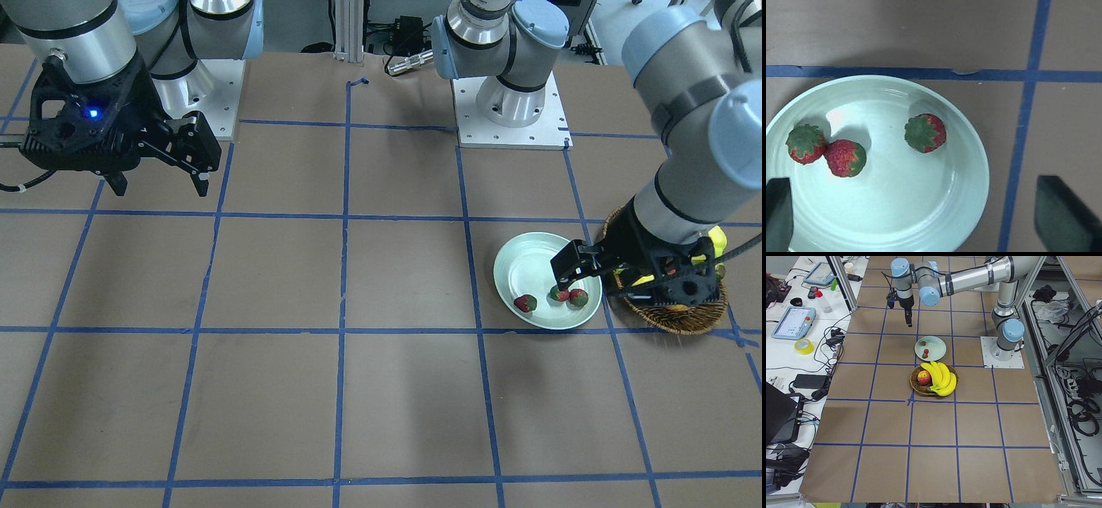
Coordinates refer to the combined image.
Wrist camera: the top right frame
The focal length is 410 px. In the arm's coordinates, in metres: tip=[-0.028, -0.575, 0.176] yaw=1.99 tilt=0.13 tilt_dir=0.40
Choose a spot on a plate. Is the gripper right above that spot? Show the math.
Plate: pixel (963, 212)
Spot straight below the gripper: (903, 63)
Offset right in the picture ~ 0.052 m
Offset up in the picture ~ -0.133 m
Picture right, in the arm's axes = (cos(yaw), sin(yaw)) = (cos(1.99), sin(1.99)) = (-0.407, 0.913)
Picture up, in the arm's axes = (-sin(yaw), cos(yaw)) = (-0.913, -0.407)
Move = offset right * picture right + offset up * picture up = 0.052 * (-0.407, 0.913) + (-0.133) * (-0.913, -0.407) = (0.100, 0.102) m
New position = tip + move = (-0.028, -0.575) + (0.100, 0.102) = (0.072, -0.473) m
Length of the move = sqrt(0.100**2 + 0.102**2) = 0.143 m
Lined up (within 0.02 m)? 0.143 >= 0.02, so no
